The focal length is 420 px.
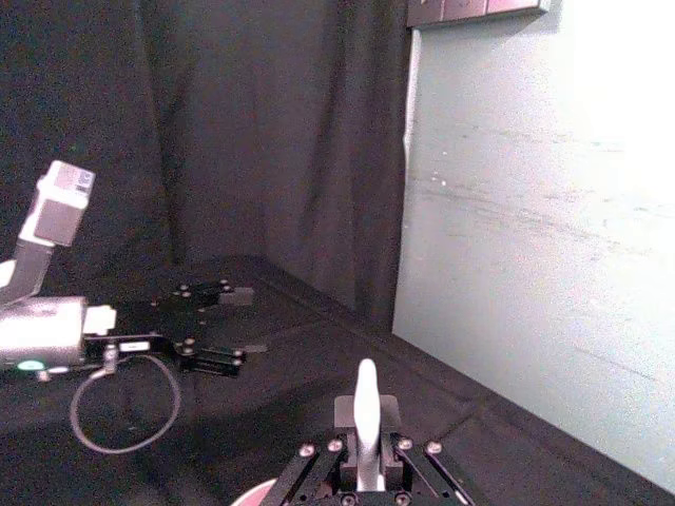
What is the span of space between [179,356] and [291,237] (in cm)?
59.9

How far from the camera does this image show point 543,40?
67.0 centimetres

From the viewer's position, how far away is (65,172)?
27.6cm

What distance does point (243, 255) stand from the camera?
92.5 cm

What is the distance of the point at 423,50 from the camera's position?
33.32 inches

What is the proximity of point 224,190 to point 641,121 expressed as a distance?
723 millimetres

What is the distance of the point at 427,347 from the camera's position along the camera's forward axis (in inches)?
38.44

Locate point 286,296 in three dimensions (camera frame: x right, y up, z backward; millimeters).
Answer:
(-89, -76, -730)

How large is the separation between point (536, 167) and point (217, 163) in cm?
59.6

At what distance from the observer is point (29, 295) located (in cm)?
30.9

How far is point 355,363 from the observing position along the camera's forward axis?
54.1 cm

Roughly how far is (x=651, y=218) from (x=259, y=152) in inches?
27.01

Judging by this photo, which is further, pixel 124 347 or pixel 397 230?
pixel 397 230

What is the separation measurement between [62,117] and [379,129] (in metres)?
0.578

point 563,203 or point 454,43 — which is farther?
point 454,43

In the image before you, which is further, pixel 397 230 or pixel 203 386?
pixel 397 230

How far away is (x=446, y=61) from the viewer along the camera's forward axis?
2.660ft

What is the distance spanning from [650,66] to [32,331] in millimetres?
788

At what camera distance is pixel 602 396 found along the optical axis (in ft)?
2.285

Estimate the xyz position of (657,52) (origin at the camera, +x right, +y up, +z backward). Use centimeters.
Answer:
(43.8, 27.6, -56.4)

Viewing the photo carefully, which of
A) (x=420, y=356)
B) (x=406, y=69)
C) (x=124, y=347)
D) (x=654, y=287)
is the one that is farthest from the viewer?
(x=406, y=69)

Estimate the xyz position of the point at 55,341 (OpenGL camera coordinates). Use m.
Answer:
(-0.227, -0.070, -0.331)

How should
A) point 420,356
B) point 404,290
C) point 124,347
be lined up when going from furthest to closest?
1. point 404,290
2. point 420,356
3. point 124,347
